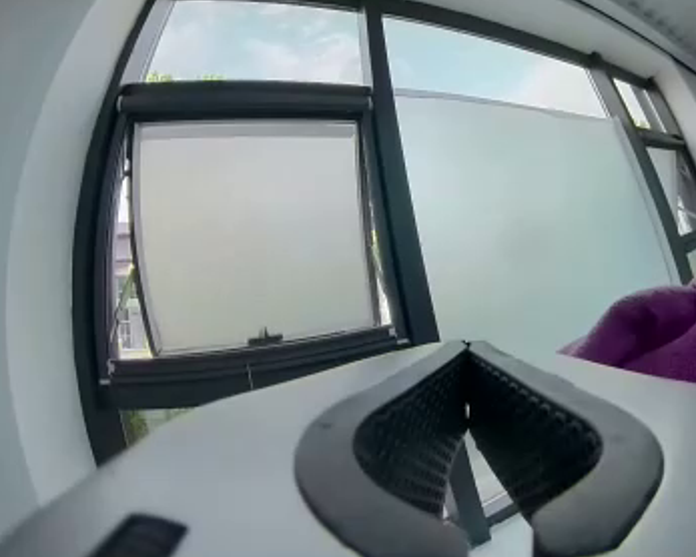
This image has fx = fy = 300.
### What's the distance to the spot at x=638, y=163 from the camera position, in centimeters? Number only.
115.1

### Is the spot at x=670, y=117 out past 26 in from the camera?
Yes

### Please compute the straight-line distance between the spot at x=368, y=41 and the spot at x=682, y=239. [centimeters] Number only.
212.8

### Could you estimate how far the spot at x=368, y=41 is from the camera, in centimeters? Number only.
92.7

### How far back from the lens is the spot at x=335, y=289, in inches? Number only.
43.3

